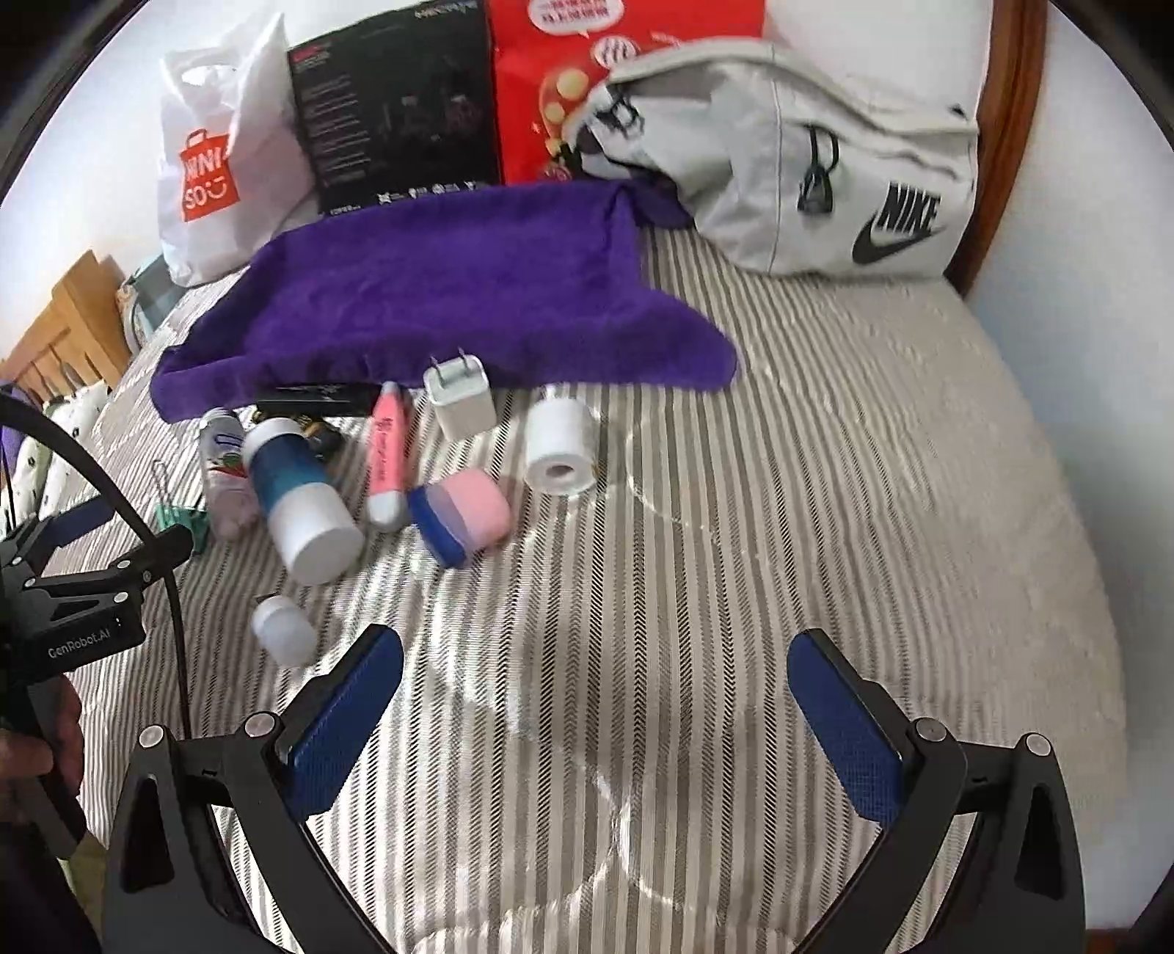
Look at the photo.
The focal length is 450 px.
Question: Estimate the actual length of the white roll seen at x=560, y=425.
[a] 1.9 centimetres [b] 4.0 centimetres
Answer: [b] 4.0 centimetres

Question: How wide should I open the fingers to get around the white roll seen at x=560, y=425?
[a] 2.7 centimetres [b] 3.8 centimetres
Answer: [a] 2.7 centimetres

Question: What is the depth value of the small white cap seen at x=283, y=627?
[a] 26.5 centimetres [b] 13.6 centimetres
Answer: [b] 13.6 centimetres

Question: Camera distance of the grey Nike pouch?
[a] 5.2 centimetres [b] 20.8 centimetres [c] 10.4 centimetres [d] 41.8 centimetres
Answer: [b] 20.8 centimetres

Question: Depth to the white roll seen at x=560, y=425, please.
[a] 4.1 centimetres [b] 17.5 centimetres [c] 2.0 centimetres [d] 8.5 centimetres
Answer: [b] 17.5 centimetres

